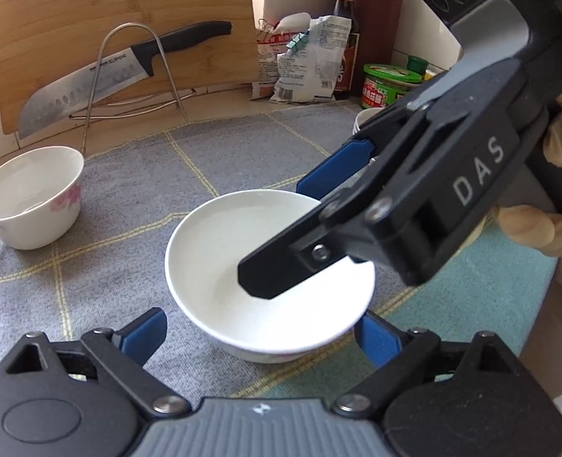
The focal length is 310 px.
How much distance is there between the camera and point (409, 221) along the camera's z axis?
0.058 m

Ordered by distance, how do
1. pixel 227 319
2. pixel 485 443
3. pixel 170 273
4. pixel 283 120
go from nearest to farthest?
pixel 485 443 < pixel 170 273 < pixel 227 319 < pixel 283 120

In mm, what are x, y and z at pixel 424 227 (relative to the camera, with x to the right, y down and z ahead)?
(30, 0, 61)

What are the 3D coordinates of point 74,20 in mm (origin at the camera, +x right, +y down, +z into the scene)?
(-239, -254, 247)

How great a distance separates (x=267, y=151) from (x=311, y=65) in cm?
20.4

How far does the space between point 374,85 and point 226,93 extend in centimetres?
24.6

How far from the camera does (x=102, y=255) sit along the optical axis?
0.208 meters

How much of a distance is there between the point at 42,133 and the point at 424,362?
50.1 cm

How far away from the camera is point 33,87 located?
9.84 inches

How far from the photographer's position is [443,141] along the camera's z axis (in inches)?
2.79

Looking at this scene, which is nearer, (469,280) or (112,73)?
(469,280)

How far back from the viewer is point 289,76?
1.450ft

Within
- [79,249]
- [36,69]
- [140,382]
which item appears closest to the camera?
[140,382]

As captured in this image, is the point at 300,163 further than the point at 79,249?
Yes

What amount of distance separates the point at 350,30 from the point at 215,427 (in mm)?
542

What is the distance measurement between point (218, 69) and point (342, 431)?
0.409 meters

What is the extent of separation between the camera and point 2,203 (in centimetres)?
19.4

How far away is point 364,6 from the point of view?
430 mm

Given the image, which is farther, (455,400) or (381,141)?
(381,141)

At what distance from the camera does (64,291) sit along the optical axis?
0.178 meters

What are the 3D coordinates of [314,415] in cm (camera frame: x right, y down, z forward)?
(0.7, 3.6, 5.3)

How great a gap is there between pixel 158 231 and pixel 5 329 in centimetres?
14.6

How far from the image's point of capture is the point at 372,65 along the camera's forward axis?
47.7 centimetres
